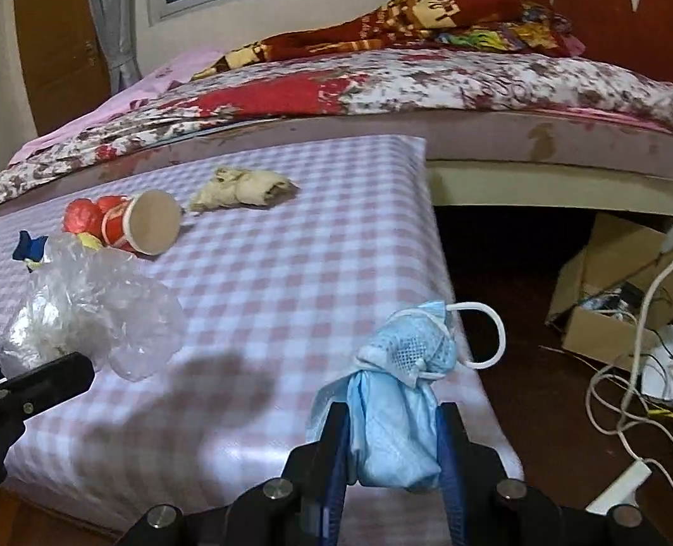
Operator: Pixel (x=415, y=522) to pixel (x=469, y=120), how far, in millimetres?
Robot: That's roughly 620 millimeters.
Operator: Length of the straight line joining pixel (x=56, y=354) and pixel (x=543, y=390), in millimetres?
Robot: 764 millimeters or so.
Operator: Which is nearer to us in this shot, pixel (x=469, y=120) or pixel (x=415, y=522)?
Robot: Pixel (x=415, y=522) is the nearer one.
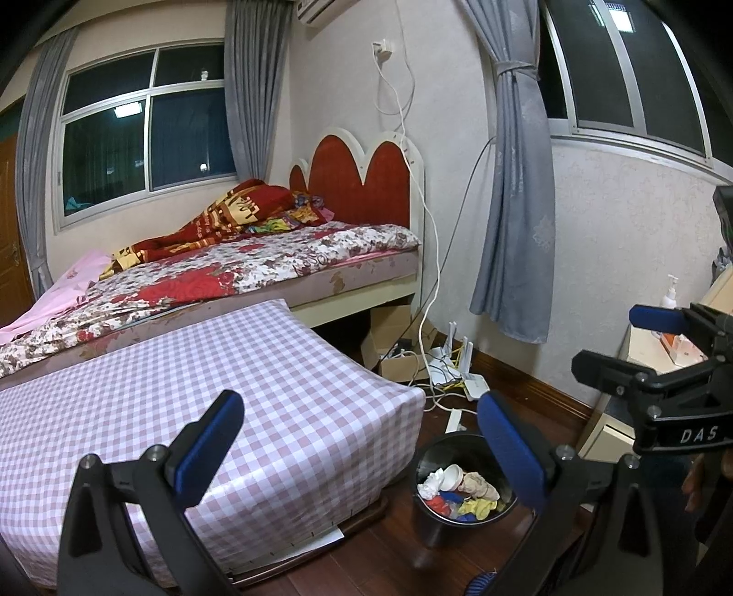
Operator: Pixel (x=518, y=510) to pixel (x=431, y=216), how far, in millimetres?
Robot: That's roughly 1152 millimeters.
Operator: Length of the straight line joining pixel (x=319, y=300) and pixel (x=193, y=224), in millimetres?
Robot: 1213 millimeters or so.
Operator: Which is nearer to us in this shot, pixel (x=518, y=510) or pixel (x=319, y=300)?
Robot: Pixel (x=518, y=510) is the nearer one.
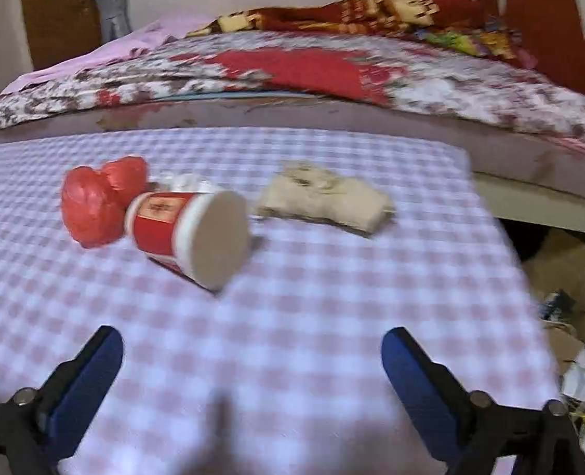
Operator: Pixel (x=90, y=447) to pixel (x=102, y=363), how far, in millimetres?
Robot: That's roughly 110 millimeters.
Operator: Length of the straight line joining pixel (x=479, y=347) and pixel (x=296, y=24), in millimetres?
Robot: 1277 millimeters or so.
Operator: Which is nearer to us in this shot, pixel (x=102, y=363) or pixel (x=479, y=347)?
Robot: Pixel (x=102, y=363) is the nearer one.
